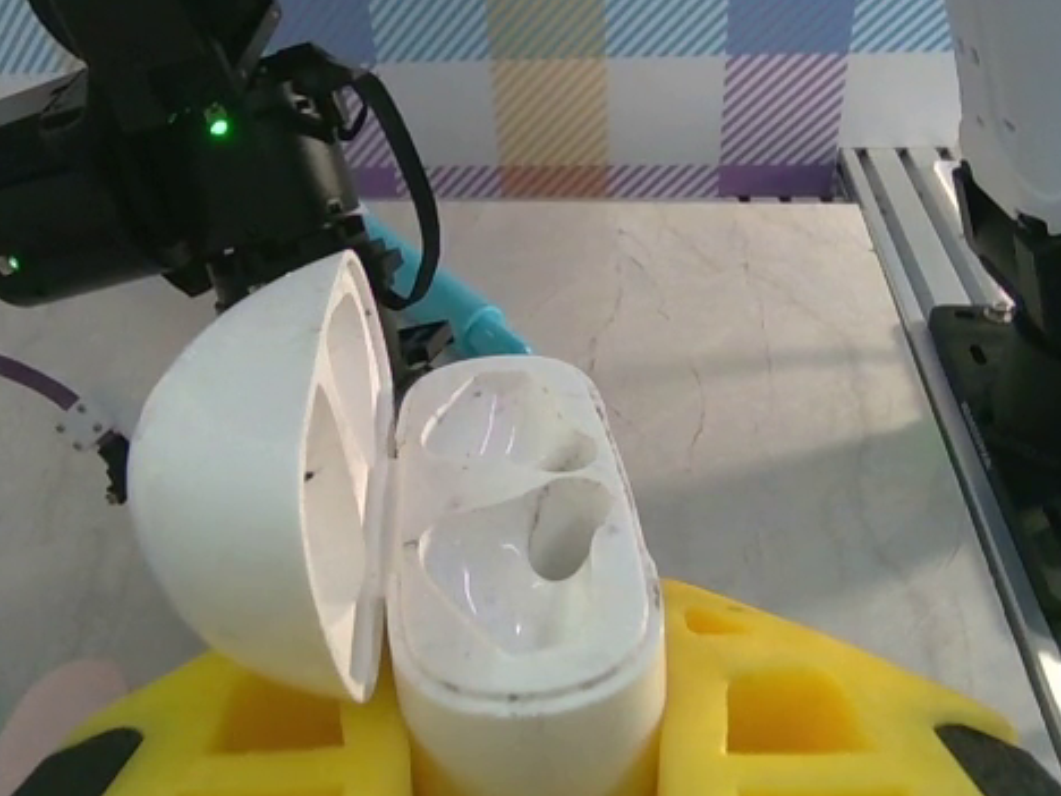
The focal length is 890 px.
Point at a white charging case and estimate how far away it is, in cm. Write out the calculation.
Position in the image: (524, 568)
Edge pixels: (173, 363), (663, 683)
Span in the image = sqrt((663 - 173)^2 + (683 - 363)^2) = 585 px
Actual span ≈ 4.2 cm
Distance = focal length * actual span / span in the image = 890 * 4.2 / 585 = 6.4 cm
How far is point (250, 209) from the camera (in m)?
0.28
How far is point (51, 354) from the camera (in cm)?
52.7
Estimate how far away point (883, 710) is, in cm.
6.2
